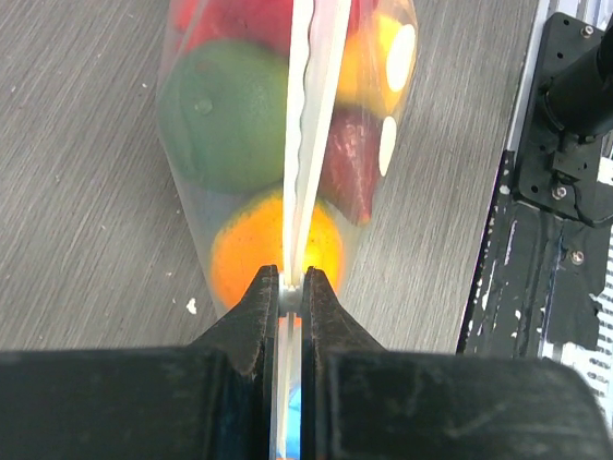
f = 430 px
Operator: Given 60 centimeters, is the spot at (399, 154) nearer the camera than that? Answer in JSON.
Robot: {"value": true}
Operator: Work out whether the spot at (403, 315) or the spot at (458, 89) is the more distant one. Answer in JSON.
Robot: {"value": "spot at (458, 89)"}
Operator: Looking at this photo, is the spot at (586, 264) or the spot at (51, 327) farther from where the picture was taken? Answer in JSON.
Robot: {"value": "spot at (586, 264)"}
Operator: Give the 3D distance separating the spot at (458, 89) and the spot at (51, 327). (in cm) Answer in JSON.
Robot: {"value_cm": 36.7}
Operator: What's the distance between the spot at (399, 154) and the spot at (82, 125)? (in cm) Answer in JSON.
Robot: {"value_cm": 24.3}
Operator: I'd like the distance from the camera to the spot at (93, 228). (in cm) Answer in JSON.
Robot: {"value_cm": 28.9}
